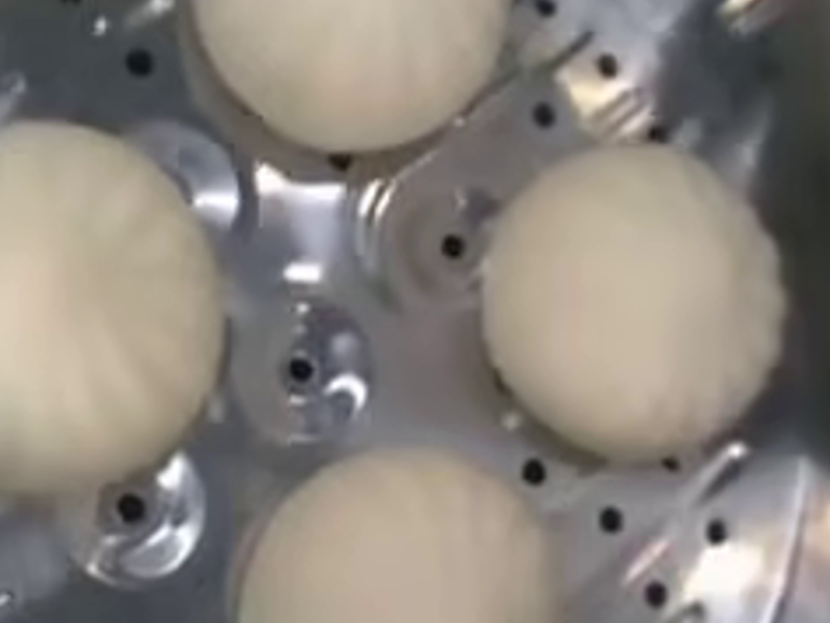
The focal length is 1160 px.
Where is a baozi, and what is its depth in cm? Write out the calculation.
Position in the image: (36, 306)
Endpoints: (40, 120), (40, 495)
Span in pixels = 495 - 120 = 375 px
Real span ≈ 7.6 cm
Distance = focal length × real span / span in pixels = 1160 × 7.6 / 375 = 23.5 cm
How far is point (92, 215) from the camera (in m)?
0.227
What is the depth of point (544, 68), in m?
0.298
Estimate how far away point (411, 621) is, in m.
0.221
